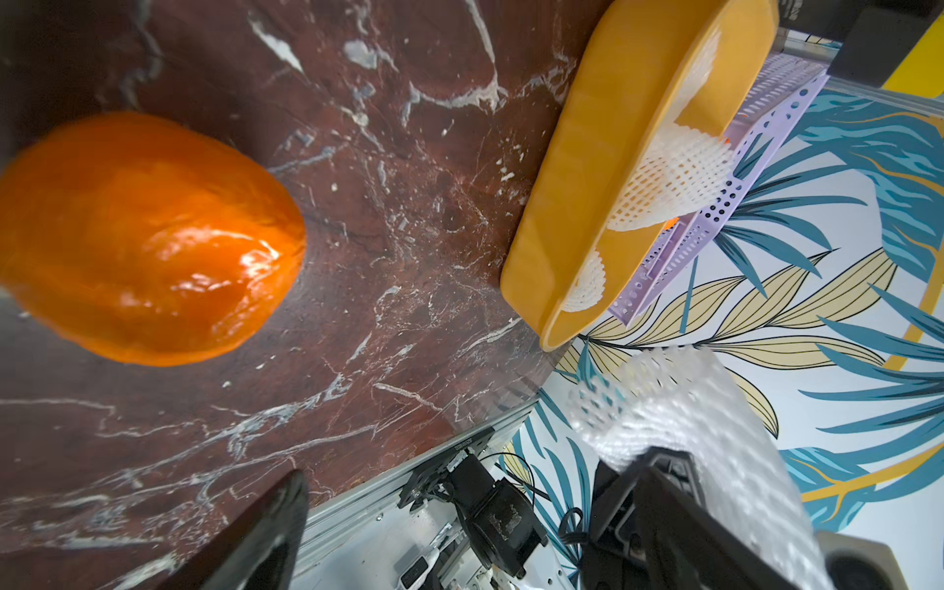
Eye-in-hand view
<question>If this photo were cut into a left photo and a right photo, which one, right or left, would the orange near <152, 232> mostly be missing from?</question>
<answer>Right</answer>
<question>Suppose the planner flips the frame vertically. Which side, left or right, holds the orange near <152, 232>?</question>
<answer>Left</answer>
